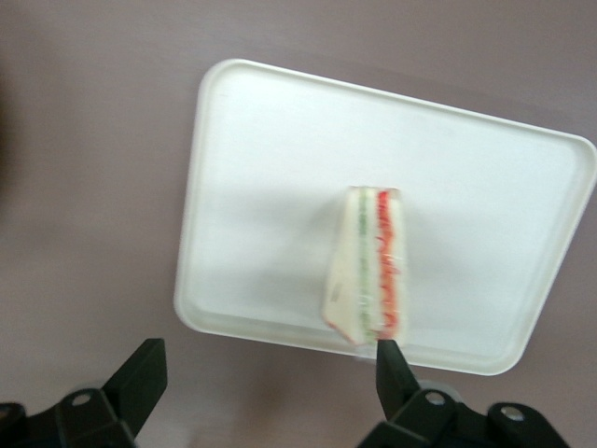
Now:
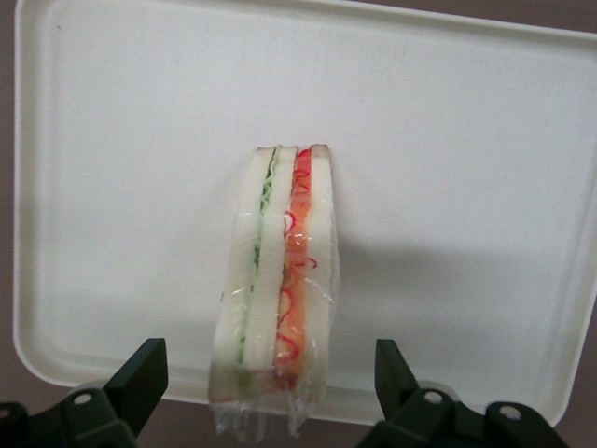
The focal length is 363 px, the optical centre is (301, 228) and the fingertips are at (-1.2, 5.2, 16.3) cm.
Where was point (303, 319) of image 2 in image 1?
[397, 304]
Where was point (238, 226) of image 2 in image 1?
[348, 244]
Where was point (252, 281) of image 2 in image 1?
[362, 280]
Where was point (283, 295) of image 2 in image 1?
[382, 289]
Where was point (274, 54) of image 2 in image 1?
[369, 126]
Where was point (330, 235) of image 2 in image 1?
[406, 255]
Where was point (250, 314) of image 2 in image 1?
[364, 299]
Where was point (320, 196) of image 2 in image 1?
[397, 229]
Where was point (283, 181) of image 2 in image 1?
[371, 214]
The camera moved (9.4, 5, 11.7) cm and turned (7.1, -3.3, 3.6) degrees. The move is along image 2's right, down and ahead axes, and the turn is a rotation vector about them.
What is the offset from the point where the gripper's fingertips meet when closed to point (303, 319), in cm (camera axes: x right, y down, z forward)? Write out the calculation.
Match in image 1: (397, 304)
Lens distortion: small
Corrected for the turn = (397, 304) rotated by (-7.1, 3.3, -3.6) degrees = (430, 347)
Parallax in x = 430 − 303 = 127 px
Pixels from centre = 430 − 301 = 129 px
Depth = (focal length × move right − pixels from centre × move ahead) ÷ parallax = (363 × 9.4 − 129 × 11.7) ÷ 127 = (3412.2 − 1509.3) ÷ 127 = 1902.9 ÷ 127 = 15.0 cm
Right of the camera = (x − centre x) × depth ÷ focal length = (303 − 301) × 15.0 ÷ 363 = 0.1 cm
Down from the camera = (y − centre y) × depth ÷ focal length = (319 − 228) × 15.0 ÷ 363 = 3.8 cm
From the fingertips = (right, down, depth) − fingertips = (0.1, 3.8, 15.0) − (-1.2, 5.2, 16.3) = (1.3, -1.4, -1.3) cm
If I closed now, would that point be between the fingertips? maybe
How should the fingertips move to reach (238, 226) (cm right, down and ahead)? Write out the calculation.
Match in image 1: (348, 244)
Lens distortion: small
Corrected for the turn = (348, 244) rotated by (-7.1, 3.3, -3.6) degrees = (373, 286)
Parallax in x = 373 − 238 = 135 px
Pixels from centre = 373 − 301 = 72 px
Depth = (focal length × move right − pixels from centre × move ahead) ÷ parallax = (363 × 9.4 − 72 × 11.7) ÷ 135 = (3412.2 − 842.4) ÷ 135 = 2569.8 ÷ 135 = 19.0 cm
Right of the camera = (x − centre x) × depth ÷ focal length = (238 − 301) × 19.0 ÷ 363 = -3.3 cm
Down from the camera = (y − centre y) × depth ÷ focal length = (226 − 228) × 19.0 ÷ 363 = -0.1 cm
From the fingertips = (right, down, depth) − fingertips = (-3.3, -0.1, 19.0) − (-1.2, 5.2, 16.3) = (-2.1, -5.3, 2.7) cm
If I closed now, would that point be between the fingertips? no
